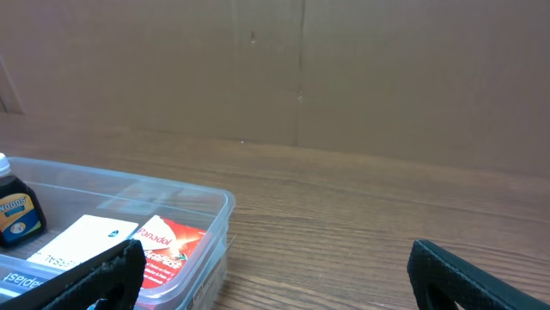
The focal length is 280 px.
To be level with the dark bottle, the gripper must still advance 203 mm.
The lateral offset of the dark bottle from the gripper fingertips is 309 mm left.
